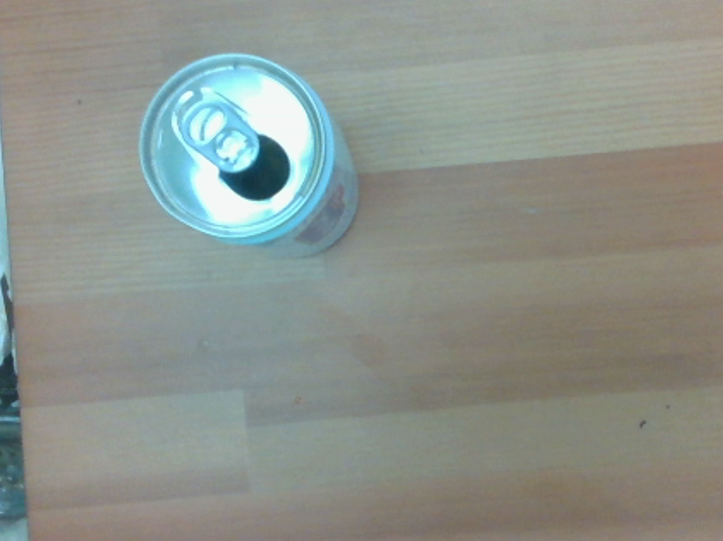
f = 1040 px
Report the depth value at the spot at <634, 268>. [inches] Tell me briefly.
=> 17.2 in, roughly.
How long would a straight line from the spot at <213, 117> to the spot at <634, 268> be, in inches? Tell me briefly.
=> Around 8.4 in.
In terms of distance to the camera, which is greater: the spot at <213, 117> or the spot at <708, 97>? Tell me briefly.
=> The spot at <708, 97>, it's more distant.
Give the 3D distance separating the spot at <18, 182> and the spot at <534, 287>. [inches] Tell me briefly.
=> roughly 8.8 in
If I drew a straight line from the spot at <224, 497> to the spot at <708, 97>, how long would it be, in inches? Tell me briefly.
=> About 10.4 in apart.
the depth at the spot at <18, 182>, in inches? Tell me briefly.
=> 17.8 in, roughly.
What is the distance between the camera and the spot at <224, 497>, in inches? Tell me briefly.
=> Around 17.5 in.
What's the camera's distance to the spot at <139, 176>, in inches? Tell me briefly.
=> I'd estimate 17.7 in.
